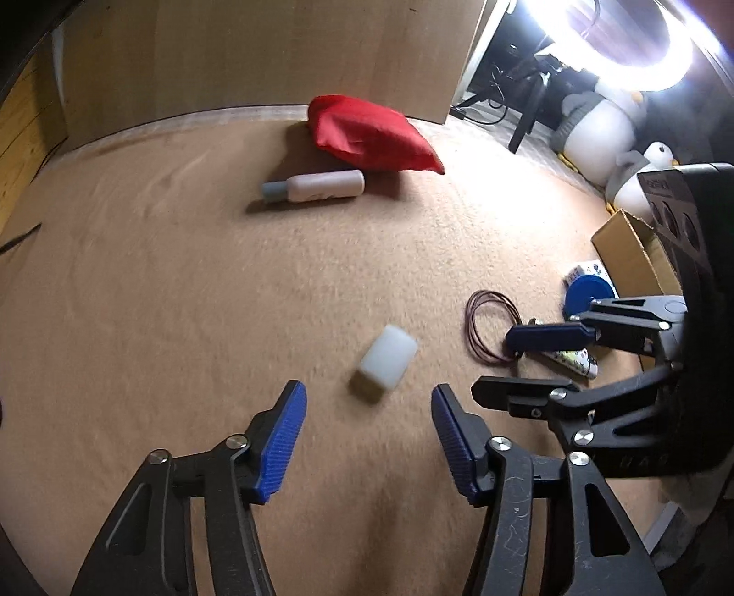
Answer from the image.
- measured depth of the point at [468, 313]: 7 in
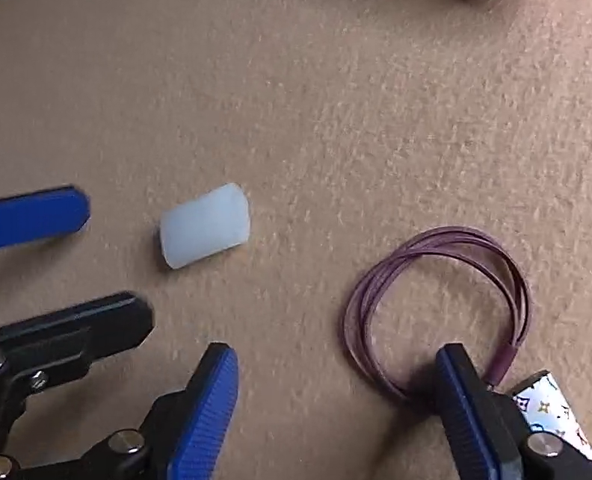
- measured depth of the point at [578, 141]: 5 in
